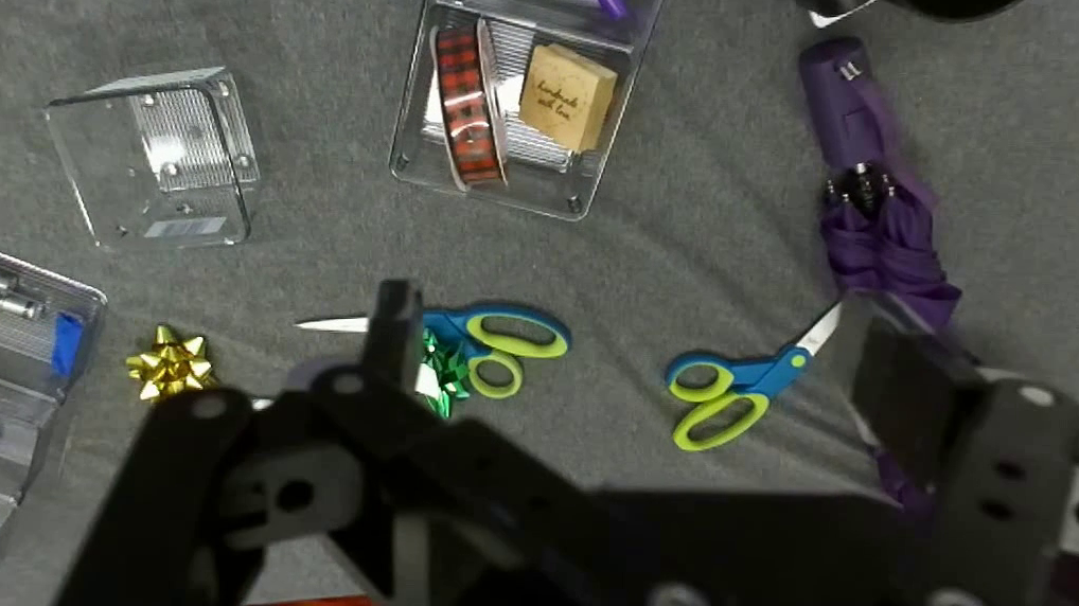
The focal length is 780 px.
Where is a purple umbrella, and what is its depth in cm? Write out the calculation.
Location: (912, 273)
Opposite edges: (878, 271), (934, 250)
Size in pixels = √((934 - 878)² + (271 - 250)²) = 60 px
Real size ≈ 3.8 cm
Distance from the camera = focal length · real size / size in pixels = 780 · 3.8 / 60 = 49.4 cm
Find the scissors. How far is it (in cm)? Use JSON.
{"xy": [752, 379], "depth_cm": 60.2}
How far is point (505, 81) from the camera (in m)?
0.498
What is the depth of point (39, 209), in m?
0.563
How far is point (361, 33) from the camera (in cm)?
49.8
